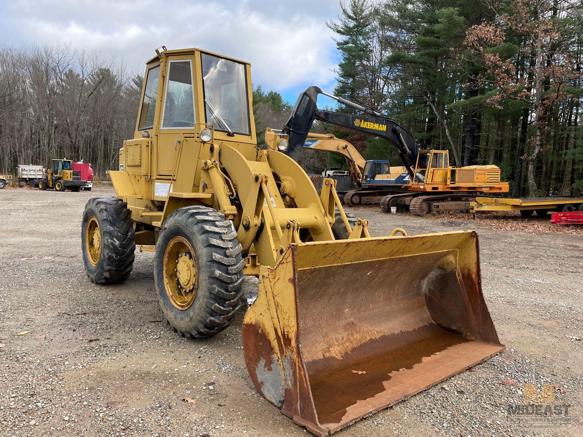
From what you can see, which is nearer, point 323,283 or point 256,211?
point 323,283

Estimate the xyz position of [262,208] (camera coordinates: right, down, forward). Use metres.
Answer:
(-0.28, -0.10, 4.13)

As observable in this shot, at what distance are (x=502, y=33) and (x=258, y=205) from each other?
20.3 m

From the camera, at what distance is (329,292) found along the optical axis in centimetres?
354

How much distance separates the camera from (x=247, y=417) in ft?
9.07

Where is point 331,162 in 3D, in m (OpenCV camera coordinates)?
(3.53, -5.00, 37.75)

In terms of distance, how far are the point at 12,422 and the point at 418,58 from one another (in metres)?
26.4

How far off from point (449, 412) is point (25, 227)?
12060mm

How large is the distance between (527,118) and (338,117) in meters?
17.5

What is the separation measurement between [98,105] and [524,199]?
38.1 m

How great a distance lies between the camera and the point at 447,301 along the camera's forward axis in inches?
165

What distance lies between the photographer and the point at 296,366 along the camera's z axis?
2707mm

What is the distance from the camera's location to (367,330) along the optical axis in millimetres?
3754

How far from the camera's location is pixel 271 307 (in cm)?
291

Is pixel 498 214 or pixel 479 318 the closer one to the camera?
pixel 479 318

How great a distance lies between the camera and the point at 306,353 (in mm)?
3291

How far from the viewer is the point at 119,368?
3.40 meters

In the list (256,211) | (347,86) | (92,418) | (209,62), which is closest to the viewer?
(92,418)

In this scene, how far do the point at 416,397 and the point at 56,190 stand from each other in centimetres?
3229

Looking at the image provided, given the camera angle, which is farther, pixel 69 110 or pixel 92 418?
pixel 69 110

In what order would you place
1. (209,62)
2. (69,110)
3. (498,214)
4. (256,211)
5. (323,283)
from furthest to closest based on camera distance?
(69,110) > (498,214) > (209,62) > (256,211) > (323,283)

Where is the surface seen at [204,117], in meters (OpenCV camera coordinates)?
(-0.96, -1.11, 4.67)

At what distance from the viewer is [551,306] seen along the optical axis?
217 inches
